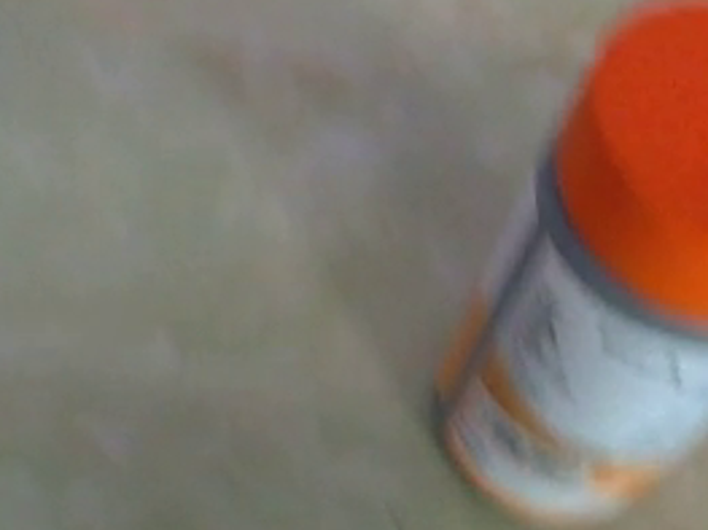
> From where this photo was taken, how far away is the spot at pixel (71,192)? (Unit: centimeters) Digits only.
25.7
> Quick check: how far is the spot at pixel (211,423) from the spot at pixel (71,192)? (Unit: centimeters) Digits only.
6.7
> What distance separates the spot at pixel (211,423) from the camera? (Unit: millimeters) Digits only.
229
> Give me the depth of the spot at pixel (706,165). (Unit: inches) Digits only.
5.7
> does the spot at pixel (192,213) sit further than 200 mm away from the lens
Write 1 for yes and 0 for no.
1
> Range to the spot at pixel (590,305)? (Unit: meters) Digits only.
0.160
